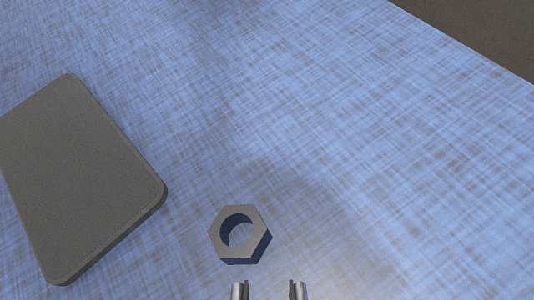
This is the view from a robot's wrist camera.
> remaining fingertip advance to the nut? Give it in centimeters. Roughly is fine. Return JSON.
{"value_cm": 4}
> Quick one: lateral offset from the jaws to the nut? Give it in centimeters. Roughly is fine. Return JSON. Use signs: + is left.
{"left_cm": 2}
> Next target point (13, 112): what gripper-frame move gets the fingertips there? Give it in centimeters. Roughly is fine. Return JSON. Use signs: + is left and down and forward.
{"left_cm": 19, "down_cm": -1, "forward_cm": 15}
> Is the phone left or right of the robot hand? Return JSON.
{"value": "left"}
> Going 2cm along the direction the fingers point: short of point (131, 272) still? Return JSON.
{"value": true}
